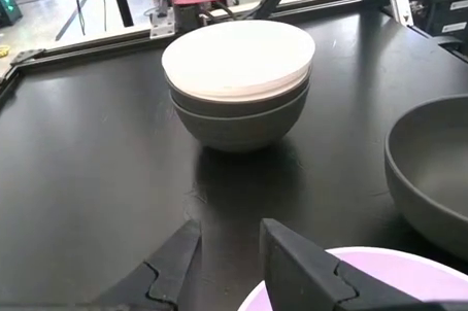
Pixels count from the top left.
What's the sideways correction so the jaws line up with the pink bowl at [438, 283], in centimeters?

11.2 cm to the right

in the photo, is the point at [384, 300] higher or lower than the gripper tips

lower

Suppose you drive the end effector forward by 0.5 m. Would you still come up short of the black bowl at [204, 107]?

no

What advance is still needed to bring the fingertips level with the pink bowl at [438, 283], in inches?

roughly 1.8 in

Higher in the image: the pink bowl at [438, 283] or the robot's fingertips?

the robot's fingertips

